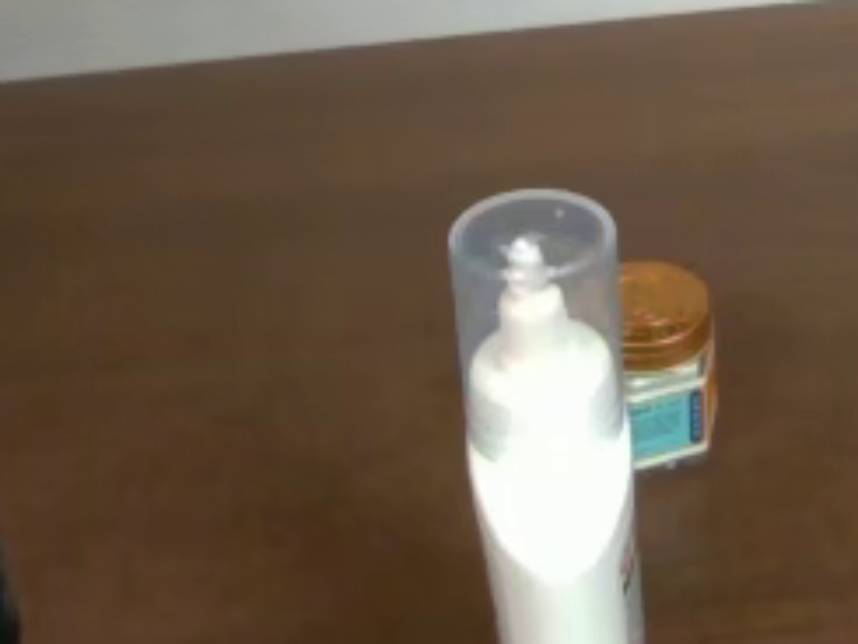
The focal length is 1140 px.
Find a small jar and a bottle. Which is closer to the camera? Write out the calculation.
Small jar: pixel (663, 295), depth: about 31.7 cm
Bottle: pixel (534, 239), depth: about 19.2 cm
Depths: 19.2 < 31.7
Closer to the camera: bottle
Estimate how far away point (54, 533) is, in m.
0.336
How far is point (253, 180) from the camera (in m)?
0.513
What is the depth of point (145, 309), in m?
0.433
